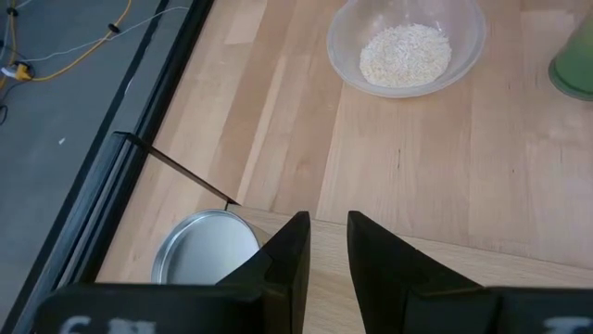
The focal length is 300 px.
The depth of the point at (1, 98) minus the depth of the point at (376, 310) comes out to 82 in.
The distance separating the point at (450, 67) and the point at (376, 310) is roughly 12 in.
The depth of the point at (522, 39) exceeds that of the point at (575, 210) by 3 in.
